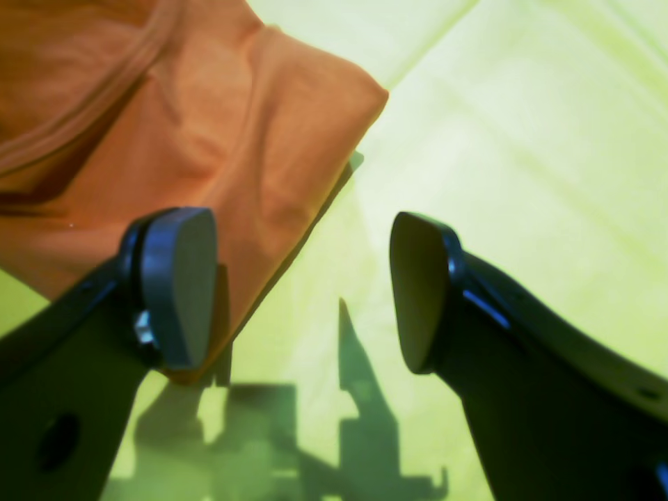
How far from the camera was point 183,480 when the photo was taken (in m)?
0.187

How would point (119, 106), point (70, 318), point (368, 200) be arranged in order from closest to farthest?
point (70, 318)
point (119, 106)
point (368, 200)

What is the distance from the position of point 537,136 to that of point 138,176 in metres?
0.251

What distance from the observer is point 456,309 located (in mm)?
82

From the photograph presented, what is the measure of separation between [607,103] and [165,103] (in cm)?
29.7

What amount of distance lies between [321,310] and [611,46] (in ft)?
0.951

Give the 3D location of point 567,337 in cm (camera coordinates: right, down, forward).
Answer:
(3.8, 1.4, 6.6)

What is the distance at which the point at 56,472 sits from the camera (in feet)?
0.191

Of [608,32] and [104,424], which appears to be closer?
[104,424]

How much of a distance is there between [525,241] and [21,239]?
0.274m

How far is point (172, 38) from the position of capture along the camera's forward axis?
174 millimetres

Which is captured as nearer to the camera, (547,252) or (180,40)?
(180,40)

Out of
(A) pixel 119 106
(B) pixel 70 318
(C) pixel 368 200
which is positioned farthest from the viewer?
(C) pixel 368 200

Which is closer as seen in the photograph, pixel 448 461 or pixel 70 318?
pixel 70 318

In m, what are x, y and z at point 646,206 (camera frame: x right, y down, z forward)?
(0.213, -0.030, 0.281)

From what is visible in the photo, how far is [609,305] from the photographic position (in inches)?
10.27

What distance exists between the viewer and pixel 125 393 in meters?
0.077

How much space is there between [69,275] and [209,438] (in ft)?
0.353

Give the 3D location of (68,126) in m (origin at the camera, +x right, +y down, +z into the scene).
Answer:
(-0.113, -0.053, 0.152)

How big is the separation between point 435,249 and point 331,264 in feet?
0.446

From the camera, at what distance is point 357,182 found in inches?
9.22

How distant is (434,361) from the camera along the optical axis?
3.56 inches

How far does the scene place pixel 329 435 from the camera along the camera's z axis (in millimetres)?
208
